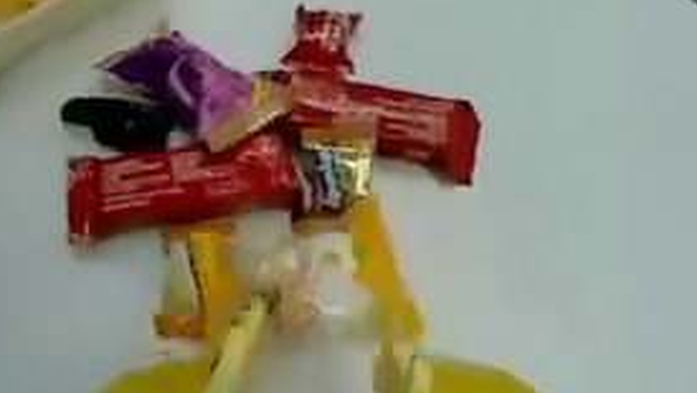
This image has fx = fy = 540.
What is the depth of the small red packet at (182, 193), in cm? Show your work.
Real span ≈ 2.6 cm
Endpoints: (177, 148), (186, 221)
Span in the image = √((186 − 177)² + (221 − 148)²) = 74 px
Distance from the camera = focal length × real span / span in the image = 540 × 2.6 / 74 = 19.0 cm
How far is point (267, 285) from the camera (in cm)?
15.7
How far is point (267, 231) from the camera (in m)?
0.18
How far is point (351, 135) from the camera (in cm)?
19.9
